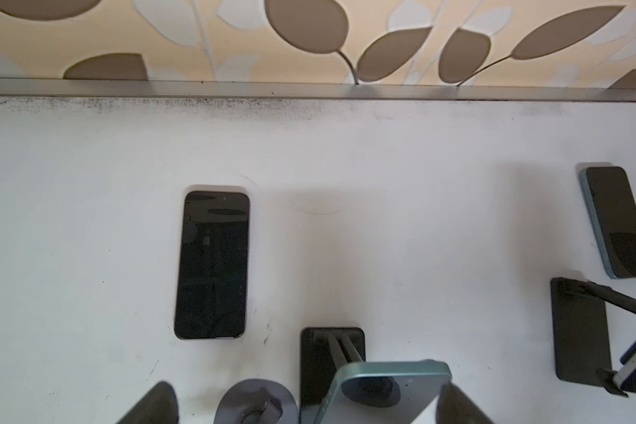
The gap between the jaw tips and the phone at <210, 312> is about 0.261 metres.
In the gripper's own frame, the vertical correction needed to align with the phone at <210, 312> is 0.144 metres down.
